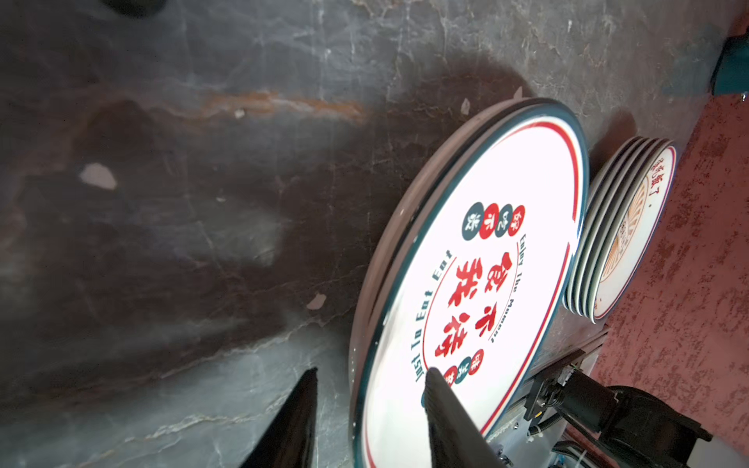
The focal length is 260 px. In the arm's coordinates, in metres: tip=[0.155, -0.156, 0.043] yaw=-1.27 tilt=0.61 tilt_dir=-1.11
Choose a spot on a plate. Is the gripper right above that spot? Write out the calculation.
Plate: pixel (625, 246)
Going straight down, the gripper lands at: (369, 385)
Error right in the image ≈ 0.376 m
Error up in the image ≈ -0.047 m (as if seen from straight overhead; perspective puts the point's pixel above the landing spot)
Image right, in the arm's axes = (cos(yaw), sin(yaw)) = (cos(-1.27), sin(-1.27)) = (0.296, -0.955)
Image up, in the arm's axes = (-sin(yaw), cos(yaw)) = (0.955, 0.296)
Move = error right * image right + error up * image up = 0.376 * (0.296, -0.955) + (-0.047) * (0.955, 0.296) = (0.066, -0.373) m
Target = tip + move = (0.155, -0.156) + (0.066, -0.373) = (0.221, -0.529) m
Length of the move = sqrt(0.066^2 + (-0.373)^2) = 0.379 m
Lined up (within 0.02 m)? 0.379 >= 0.02, so no
